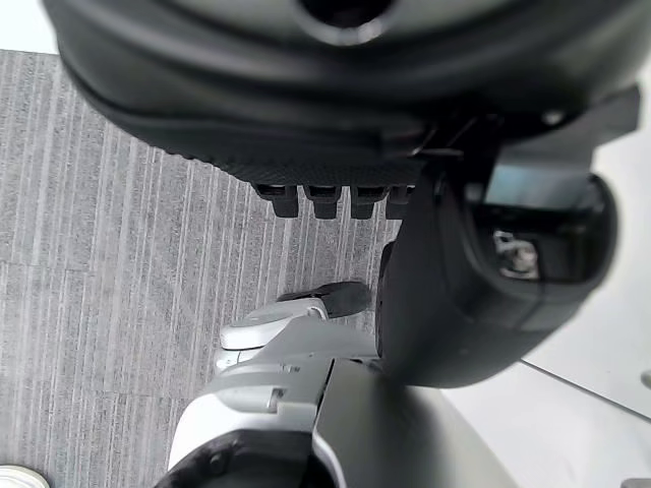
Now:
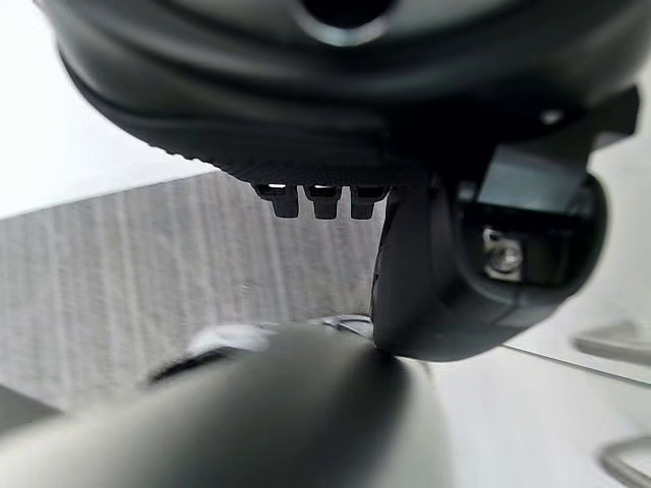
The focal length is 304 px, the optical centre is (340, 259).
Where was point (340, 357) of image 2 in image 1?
hidden
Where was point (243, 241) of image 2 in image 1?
hidden
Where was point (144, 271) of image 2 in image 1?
[141, 162]
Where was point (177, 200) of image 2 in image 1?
hidden
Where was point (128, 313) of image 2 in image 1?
[112, 200]
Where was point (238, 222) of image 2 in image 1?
hidden
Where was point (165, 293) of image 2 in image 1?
[158, 192]
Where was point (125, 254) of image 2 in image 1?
[125, 136]
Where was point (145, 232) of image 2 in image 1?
hidden
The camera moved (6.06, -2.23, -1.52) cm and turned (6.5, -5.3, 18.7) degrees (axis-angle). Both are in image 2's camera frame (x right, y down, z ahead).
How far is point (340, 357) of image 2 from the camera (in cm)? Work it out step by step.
Match in image 1: hidden, so can't triangulate
Depth ≈ 10.6 cm
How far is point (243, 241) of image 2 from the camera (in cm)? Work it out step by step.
Match in image 1: hidden, so can't triangulate
Depth ≈ 65.5 cm
